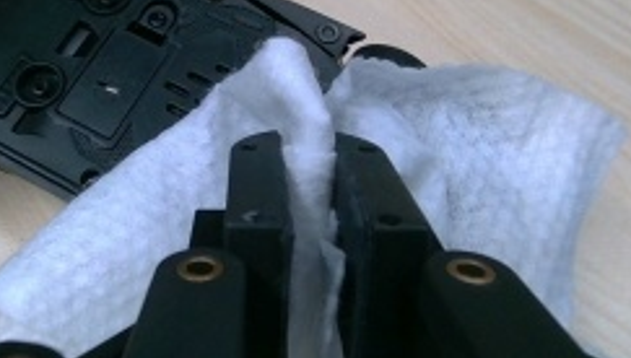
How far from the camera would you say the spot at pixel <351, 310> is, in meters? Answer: Roughly 0.076 meters from the viewpoint.
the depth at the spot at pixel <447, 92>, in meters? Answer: Looks like 0.111 meters.
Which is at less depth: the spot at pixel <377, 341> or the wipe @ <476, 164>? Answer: The spot at pixel <377, 341>, it seems.
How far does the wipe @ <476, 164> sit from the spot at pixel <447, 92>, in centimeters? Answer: I'd say 1.5 centimeters.
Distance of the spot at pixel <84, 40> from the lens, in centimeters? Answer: 12.5 centimeters from the camera.
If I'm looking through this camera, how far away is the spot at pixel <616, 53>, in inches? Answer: Looks like 6.8 inches.
